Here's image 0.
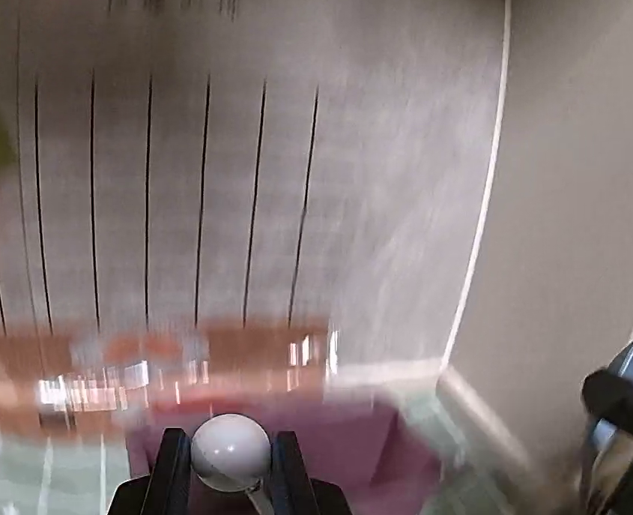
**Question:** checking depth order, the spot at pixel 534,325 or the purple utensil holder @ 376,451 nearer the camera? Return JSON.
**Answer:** {"estimate": "purple utensil holder @ 376,451"}

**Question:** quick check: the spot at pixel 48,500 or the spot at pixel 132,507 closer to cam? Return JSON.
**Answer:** {"estimate": "spot at pixel 132,507"}

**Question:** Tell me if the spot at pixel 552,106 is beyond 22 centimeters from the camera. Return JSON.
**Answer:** {"estimate": true}

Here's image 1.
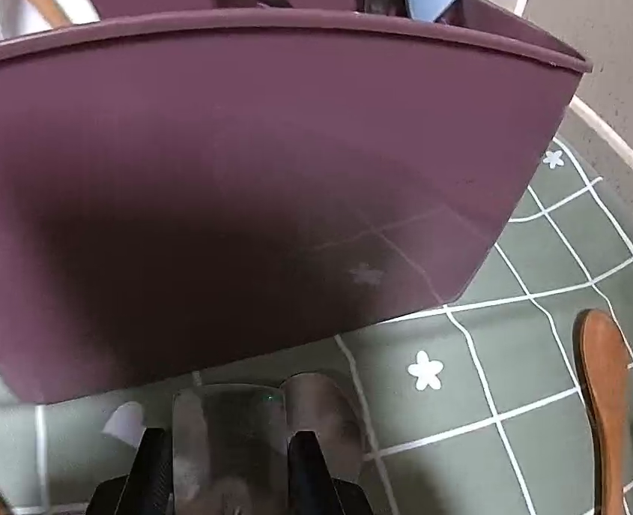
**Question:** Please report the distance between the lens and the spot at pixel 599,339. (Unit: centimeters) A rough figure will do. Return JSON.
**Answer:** {"estimate_cm": 18}

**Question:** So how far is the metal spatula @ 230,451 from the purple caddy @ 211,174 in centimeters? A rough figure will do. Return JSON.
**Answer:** {"estimate_cm": 8}

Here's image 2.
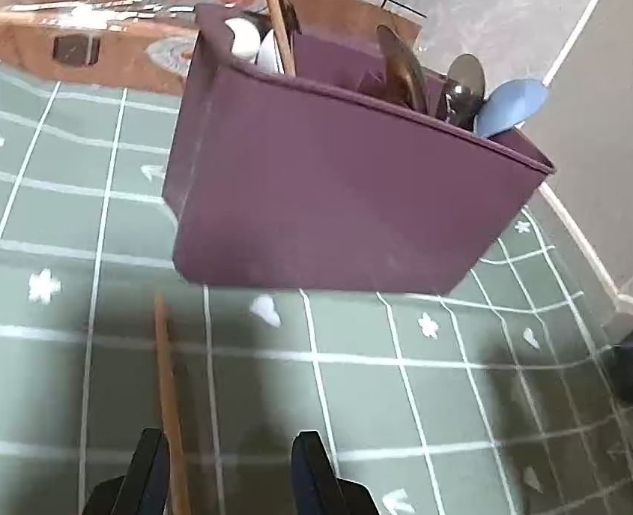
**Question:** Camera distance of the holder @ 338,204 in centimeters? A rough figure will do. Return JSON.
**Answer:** {"estimate_cm": 19}

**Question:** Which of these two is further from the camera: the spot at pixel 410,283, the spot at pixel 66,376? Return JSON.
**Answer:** {"estimate": "spot at pixel 410,283"}

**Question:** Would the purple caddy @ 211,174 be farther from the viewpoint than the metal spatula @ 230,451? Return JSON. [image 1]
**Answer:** {"estimate": false}

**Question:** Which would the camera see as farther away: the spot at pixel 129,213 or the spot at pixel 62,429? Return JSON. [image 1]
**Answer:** {"estimate": "spot at pixel 62,429"}

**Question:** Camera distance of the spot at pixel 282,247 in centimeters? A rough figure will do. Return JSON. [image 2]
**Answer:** {"estimate_cm": 20}

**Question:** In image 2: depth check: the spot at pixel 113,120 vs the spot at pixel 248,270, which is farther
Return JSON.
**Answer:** {"estimate": "spot at pixel 113,120"}

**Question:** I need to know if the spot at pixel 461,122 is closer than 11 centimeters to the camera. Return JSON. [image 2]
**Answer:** {"estimate": false}

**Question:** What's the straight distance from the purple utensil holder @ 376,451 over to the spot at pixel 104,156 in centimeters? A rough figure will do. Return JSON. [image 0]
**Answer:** {"estimate_cm": 29}

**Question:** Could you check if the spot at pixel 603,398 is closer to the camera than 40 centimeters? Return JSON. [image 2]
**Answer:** {"estimate": true}

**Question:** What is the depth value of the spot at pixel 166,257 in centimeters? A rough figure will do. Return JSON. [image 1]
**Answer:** {"estimate_cm": 9}

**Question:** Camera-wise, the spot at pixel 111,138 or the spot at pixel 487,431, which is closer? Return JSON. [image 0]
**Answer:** {"estimate": "spot at pixel 111,138"}

